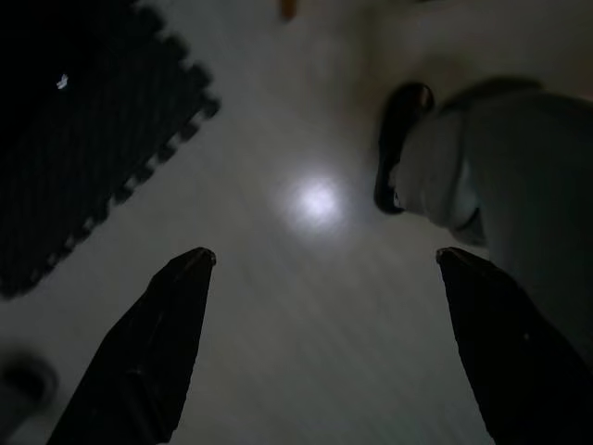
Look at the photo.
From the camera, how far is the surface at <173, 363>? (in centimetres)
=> approximately 8 centimeters
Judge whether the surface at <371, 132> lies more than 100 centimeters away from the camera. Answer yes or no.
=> no
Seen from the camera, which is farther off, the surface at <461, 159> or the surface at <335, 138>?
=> the surface at <335, 138>
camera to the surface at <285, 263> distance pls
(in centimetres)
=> approximately 63 centimeters
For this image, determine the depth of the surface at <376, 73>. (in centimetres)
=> approximately 55 centimeters
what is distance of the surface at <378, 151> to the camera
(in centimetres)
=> approximately 58 centimeters
